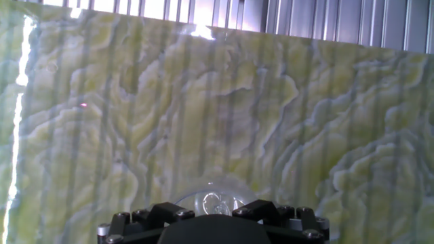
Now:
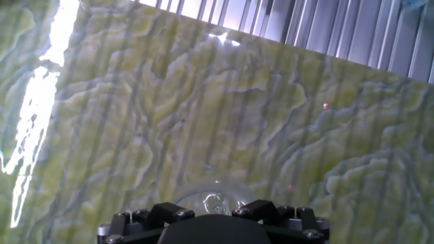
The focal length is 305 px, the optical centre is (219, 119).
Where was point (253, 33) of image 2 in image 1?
[229, 26]
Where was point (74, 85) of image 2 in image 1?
[35, 116]
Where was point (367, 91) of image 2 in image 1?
[363, 72]
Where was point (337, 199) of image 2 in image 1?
[347, 195]
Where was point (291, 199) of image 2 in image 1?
[297, 203]
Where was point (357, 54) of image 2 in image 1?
[345, 33]
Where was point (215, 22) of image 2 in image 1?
[185, 20]
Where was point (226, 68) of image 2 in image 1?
[204, 70]
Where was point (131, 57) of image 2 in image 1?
[94, 74]
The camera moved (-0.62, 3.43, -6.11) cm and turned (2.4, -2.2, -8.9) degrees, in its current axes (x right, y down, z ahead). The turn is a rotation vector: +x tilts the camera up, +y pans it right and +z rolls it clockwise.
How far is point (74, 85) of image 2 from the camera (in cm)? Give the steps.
Same point in image 1: (35, 116)
Lens distortion: small
Corrected for the turn = (35, 116) rotated by (-2.4, 2.2, 8.9) degrees = (52, 102)
Disparity in x = 52 - 74 = -22 px
Pixels from centre = 52 - 219 = -167 px
Depth = (focal length * move right - pixels from centre * move ahead) / disparity = (305 * (-0.62) - (-167) * (-6.11)) / (-22) = (-189.1 - 1020.37) / (-22) = -1209.47 / (-22) = 55.0 cm
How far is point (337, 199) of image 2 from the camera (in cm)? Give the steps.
Same point in image 1: (347, 195)
Lens distortion: small
Corrected for the turn = (347, 195) rotated by (-2.4, 2.2, 8.9) degrees = (348, 231)
Disparity in y = 231 - 199 = 32 px
Pixels from centre = 231 - 119 = 112 px
Depth = (focal length * move down - pixels from centre * move ahead) / disparity = (305 * 3.43 - 112 * (-6.11)) / 32 = (1046.15 - (-684.32)) / 32 = 1730.47 / 32 = 54.1 cm
